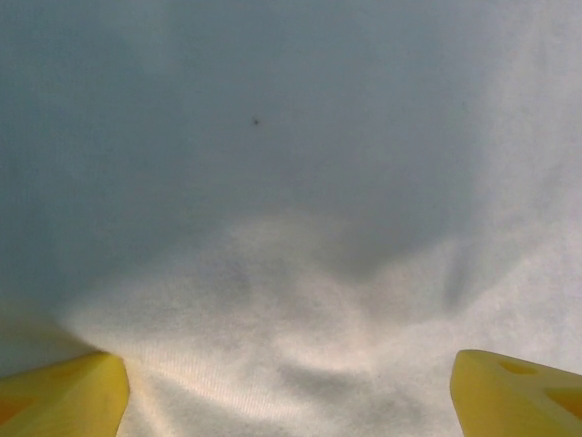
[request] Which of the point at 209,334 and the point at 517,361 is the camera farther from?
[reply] the point at 209,334
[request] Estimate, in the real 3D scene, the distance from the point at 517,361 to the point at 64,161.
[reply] about 10.5 centimeters
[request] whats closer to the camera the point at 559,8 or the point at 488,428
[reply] the point at 488,428
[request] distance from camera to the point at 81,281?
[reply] about 8.9 centimeters
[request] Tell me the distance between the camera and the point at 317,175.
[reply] about 10.1 centimeters
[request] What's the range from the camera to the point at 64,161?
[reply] about 8.1 centimeters
